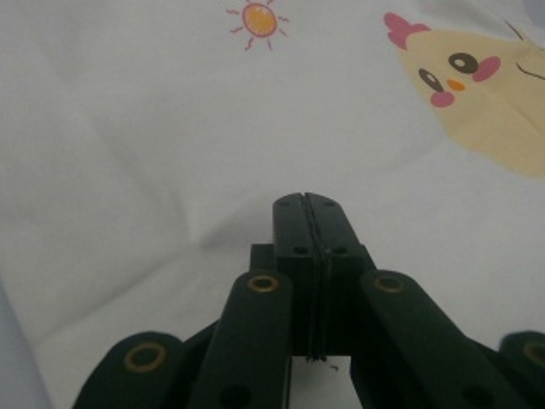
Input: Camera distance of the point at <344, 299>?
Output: 7.6 centimetres
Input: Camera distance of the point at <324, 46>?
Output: 16.1 centimetres
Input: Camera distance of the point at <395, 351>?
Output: 5.6 centimetres
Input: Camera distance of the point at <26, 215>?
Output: 8.2 centimetres
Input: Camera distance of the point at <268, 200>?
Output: 10.9 centimetres
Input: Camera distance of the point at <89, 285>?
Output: 8.8 centimetres
